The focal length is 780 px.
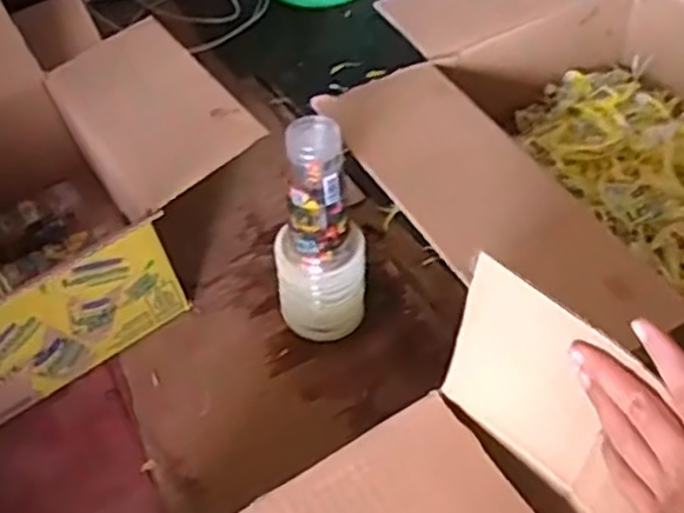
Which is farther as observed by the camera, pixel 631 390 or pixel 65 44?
pixel 65 44

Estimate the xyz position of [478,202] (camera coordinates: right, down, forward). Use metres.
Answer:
(0.099, -0.039, 0.561)

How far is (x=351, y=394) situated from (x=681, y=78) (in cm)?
45.0

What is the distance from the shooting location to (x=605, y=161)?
2.237ft

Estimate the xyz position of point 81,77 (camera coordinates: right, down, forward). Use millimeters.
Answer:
(-232, -160, 690)

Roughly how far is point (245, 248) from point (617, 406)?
0.456m

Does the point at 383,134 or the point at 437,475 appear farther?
the point at 383,134

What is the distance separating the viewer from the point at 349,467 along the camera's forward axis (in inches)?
18.63

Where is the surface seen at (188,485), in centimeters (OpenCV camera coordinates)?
(-12.1, 18.1, 61.2)

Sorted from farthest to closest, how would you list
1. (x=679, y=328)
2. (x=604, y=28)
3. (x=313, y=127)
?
(x=604, y=28) → (x=313, y=127) → (x=679, y=328)

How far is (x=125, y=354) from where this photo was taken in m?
0.700

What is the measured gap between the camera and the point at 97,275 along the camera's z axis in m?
0.631

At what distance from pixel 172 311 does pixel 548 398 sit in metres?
0.385

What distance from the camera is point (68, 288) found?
0.627 meters

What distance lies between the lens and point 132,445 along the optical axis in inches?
25.34

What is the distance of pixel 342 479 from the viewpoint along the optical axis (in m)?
0.468

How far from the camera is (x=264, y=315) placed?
0.707 m

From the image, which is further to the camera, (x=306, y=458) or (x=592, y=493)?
(x=306, y=458)

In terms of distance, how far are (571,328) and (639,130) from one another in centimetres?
38.0

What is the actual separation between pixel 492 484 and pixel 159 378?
33.4cm

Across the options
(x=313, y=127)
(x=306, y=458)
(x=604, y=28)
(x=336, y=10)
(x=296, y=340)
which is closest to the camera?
(x=313, y=127)

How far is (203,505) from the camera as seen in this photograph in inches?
23.64

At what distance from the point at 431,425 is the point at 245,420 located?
0.209m
